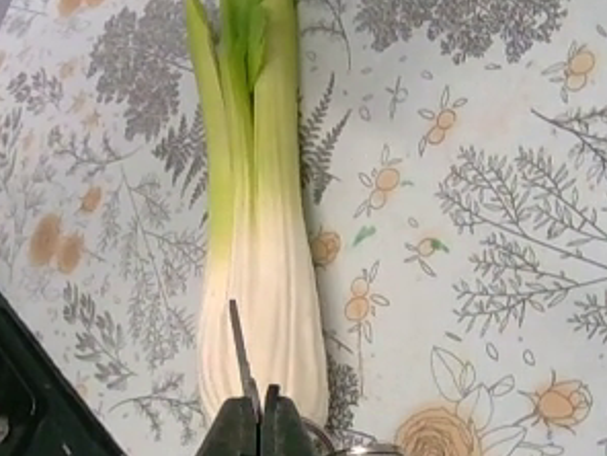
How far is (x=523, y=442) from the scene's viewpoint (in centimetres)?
28.7

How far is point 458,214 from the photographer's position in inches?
13.40

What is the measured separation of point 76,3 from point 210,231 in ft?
1.120

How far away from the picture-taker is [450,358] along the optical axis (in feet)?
1.047

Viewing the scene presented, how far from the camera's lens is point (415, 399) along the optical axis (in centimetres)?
32.3

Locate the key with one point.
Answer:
[247,378]

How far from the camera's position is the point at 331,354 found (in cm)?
35.9

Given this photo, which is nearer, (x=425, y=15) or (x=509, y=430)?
(x=509, y=430)

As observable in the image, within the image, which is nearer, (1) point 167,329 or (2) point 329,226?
(2) point 329,226

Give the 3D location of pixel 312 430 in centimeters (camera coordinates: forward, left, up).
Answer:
(32.2, -0.4, -8.2)

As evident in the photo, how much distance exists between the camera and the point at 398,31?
0.399 metres

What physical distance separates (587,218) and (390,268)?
3.42 inches

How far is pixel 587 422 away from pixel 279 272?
141mm

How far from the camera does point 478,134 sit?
0.347 meters

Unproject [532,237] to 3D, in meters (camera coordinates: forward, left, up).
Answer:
(0.314, -0.088, -0.004)

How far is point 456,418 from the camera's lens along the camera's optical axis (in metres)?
0.309

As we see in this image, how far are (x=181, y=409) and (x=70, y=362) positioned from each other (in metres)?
0.118

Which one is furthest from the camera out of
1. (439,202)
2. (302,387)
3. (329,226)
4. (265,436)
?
(329,226)
